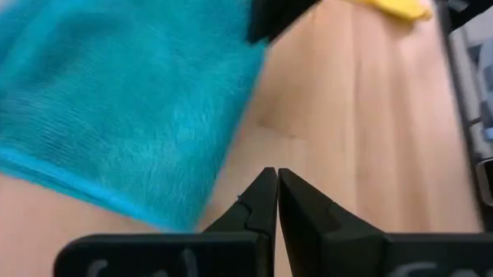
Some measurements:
**Question:** Should you shift left or right to be lined up with the teal towel @ (112, 90)?
**Answer:** left

**Question:** How far is the teal towel @ (112, 90) in front of your fingers, counting only the gripper's forward direction, in cm? Digits only.
**Answer:** 6.0

